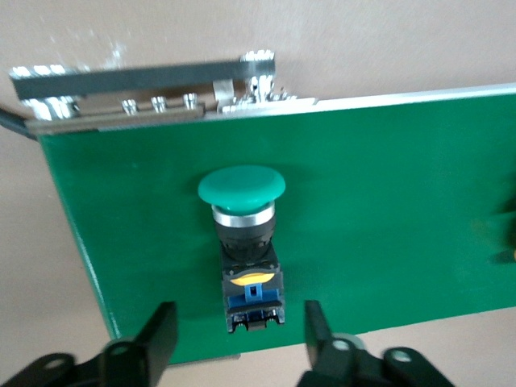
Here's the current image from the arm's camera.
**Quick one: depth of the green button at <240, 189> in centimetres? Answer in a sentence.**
The green button at <240, 189> is at a depth of 14.5cm.

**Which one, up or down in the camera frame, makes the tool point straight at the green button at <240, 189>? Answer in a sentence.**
For the fingers to point right at the green button at <240, 189>, the wrist-cam view says move up.

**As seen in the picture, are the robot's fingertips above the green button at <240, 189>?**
No.

